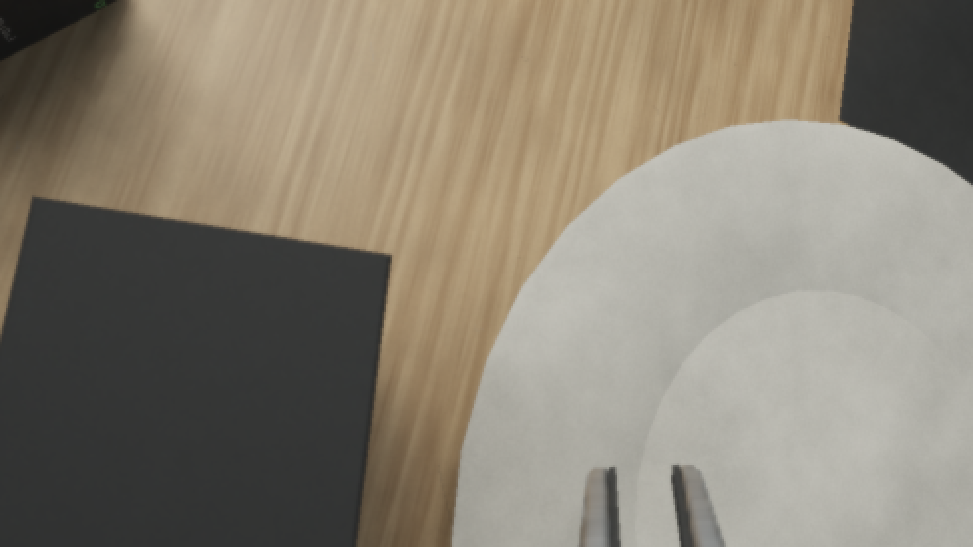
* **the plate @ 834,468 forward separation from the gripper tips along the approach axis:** 6.2 centimeters.
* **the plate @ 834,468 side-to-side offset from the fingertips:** Right by 7.2 centimeters.
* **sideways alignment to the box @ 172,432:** Left by 7.3 centimeters.
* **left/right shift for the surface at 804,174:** Right by 6.3 centimeters.
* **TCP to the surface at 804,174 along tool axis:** 12.3 centimeters.
